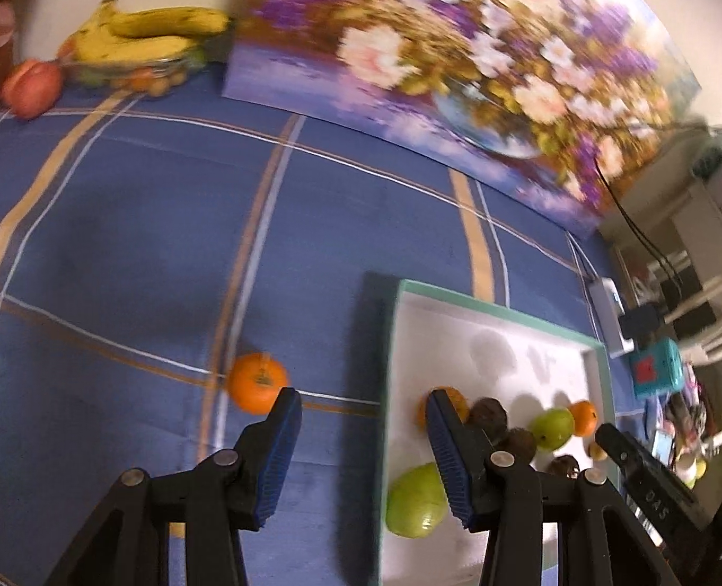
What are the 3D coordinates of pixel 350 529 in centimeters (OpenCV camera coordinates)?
(-0.7, 14.7, 16.5)

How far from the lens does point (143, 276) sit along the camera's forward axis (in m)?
0.187

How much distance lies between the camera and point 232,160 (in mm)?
258

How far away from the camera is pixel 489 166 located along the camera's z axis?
380 mm

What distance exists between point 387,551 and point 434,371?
13.7 centimetres

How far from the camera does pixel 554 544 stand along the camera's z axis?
0.199 meters

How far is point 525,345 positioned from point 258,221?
0.270 metres

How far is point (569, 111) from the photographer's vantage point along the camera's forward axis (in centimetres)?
30.4

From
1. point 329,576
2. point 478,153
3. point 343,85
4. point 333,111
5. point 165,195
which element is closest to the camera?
point 329,576

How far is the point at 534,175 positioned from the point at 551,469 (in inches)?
14.38

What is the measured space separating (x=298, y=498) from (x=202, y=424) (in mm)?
73

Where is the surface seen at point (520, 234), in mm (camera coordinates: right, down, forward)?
(205, -77, 379)

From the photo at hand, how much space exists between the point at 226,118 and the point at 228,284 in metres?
0.197

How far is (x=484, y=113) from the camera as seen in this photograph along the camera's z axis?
1.064 ft

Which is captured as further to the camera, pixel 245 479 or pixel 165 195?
pixel 165 195

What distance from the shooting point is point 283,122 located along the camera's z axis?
309 millimetres

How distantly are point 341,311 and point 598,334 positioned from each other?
1.243ft

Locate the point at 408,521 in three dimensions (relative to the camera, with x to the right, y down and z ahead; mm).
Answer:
(28, 129, 151)

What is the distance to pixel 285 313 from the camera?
216mm

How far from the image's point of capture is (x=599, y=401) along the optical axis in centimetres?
29.2

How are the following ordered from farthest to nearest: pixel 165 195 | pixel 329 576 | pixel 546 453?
pixel 546 453 → pixel 165 195 → pixel 329 576

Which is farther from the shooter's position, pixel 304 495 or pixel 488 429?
pixel 488 429

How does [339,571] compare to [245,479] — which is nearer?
[245,479]
